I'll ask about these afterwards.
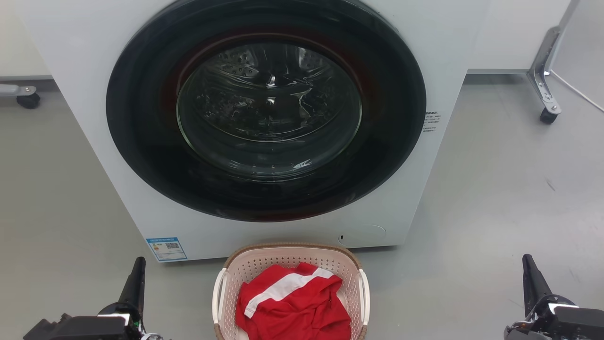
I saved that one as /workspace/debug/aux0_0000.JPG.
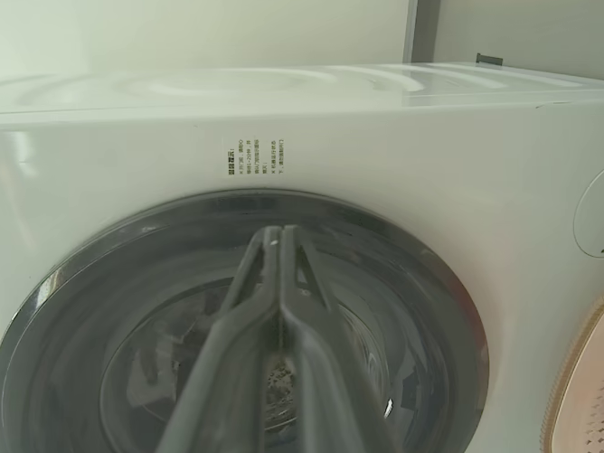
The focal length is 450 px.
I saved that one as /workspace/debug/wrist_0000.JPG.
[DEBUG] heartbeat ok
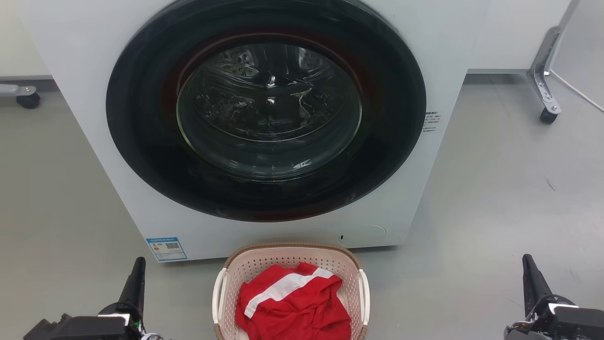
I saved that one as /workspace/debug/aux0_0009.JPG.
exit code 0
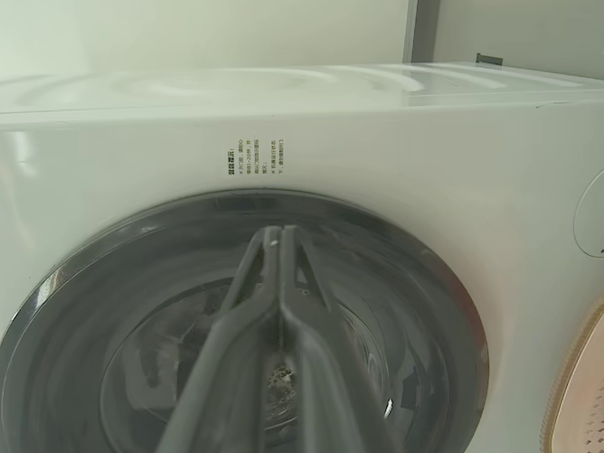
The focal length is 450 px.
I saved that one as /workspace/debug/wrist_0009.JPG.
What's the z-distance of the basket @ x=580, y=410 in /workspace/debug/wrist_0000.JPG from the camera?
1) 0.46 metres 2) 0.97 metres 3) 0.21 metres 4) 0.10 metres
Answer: 1) 0.46 metres
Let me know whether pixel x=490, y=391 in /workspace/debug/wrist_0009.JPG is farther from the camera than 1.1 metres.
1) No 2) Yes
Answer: 1) No
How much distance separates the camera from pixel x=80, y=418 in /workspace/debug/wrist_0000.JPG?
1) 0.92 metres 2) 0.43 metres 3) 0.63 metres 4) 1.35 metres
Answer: 2) 0.43 metres
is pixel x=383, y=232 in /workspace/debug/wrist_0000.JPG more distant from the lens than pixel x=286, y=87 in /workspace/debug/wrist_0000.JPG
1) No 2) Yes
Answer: 1) No
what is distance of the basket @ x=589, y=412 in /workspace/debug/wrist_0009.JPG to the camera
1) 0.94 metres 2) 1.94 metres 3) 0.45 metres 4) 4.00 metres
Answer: 3) 0.45 metres
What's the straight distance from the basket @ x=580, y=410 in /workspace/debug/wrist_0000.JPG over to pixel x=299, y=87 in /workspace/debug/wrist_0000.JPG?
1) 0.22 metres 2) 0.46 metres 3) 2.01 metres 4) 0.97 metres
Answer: 2) 0.46 metres
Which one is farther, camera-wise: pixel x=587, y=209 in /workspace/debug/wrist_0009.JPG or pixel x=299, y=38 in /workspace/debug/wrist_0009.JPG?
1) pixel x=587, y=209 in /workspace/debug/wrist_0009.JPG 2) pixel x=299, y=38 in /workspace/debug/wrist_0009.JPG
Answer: 2) pixel x=299, y=38 in /workspace/debug/wrist_0009.JPG
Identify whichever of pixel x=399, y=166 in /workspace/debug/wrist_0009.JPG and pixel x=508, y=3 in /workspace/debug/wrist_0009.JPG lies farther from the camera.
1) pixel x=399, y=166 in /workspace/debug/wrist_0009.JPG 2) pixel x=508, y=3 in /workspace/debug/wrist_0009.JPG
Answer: 2) pixel x=508, y=3 in /workspace/debug/wrist_0009.JPG
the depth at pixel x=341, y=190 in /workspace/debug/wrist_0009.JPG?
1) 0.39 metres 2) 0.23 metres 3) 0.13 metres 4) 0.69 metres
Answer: 1) 0.39 metres
